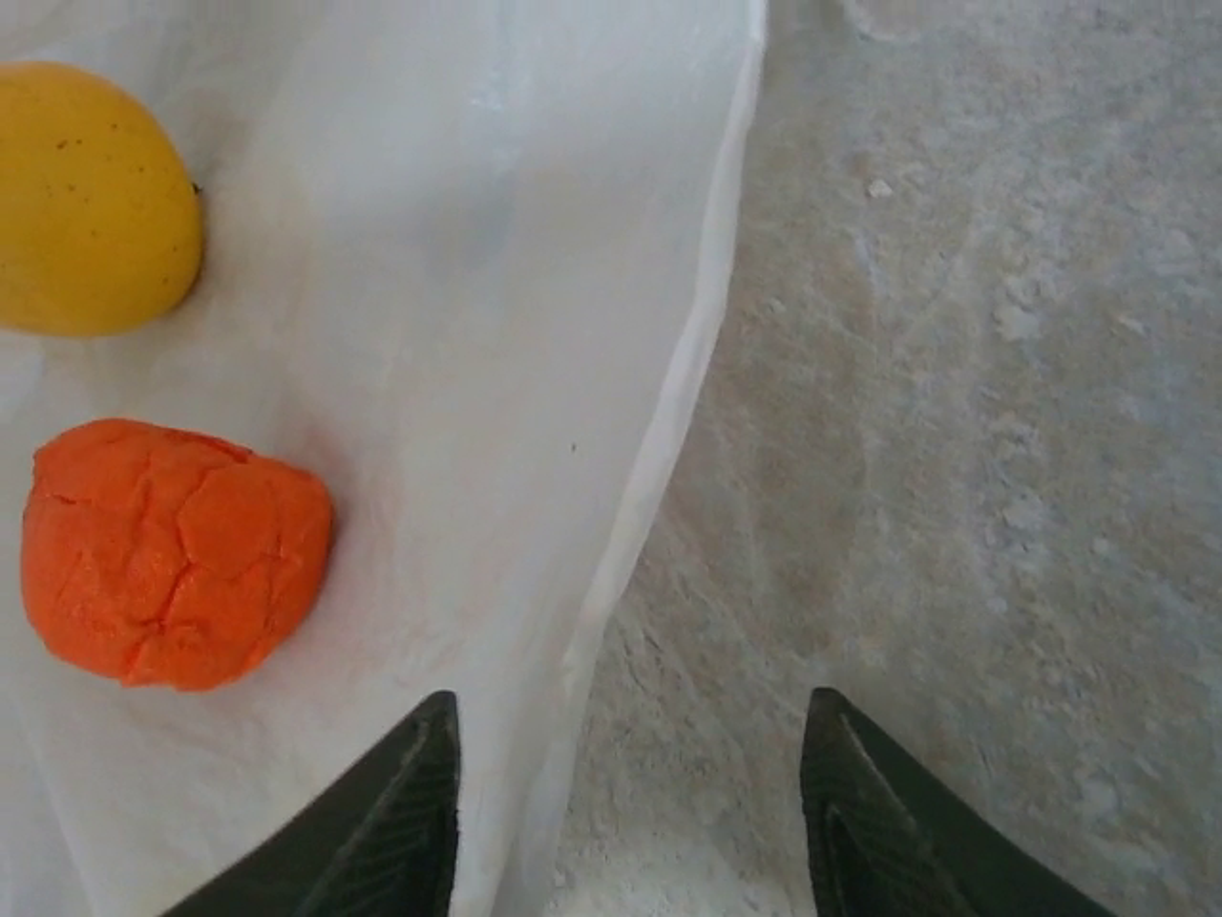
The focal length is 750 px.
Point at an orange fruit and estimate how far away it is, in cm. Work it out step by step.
Pixel: (172, 554)
Endpoints: (148, 685), (196, 431)
Size in the image = √((196 - 148)² + (685 - 431)²) = 258 px
Real size ≈ 5.3 cm
Distance from the camera = focal length × real size / size in the image = 750 × 5.3 / 258 = 15.4 cm
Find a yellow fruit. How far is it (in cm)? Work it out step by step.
Pixel: (86, 191)
Endpoints: (102, 79), (102, 335)
Size in the image = 335 - 79 = 256 px
Real size ≈ 6.7 cm
Distance from the camera = focal length × real size / size in the image = 750 × 6.7 / 256 = 19.6 cm
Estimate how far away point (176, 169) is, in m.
0.209
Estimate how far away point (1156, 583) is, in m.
0.086
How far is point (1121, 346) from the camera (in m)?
0.091
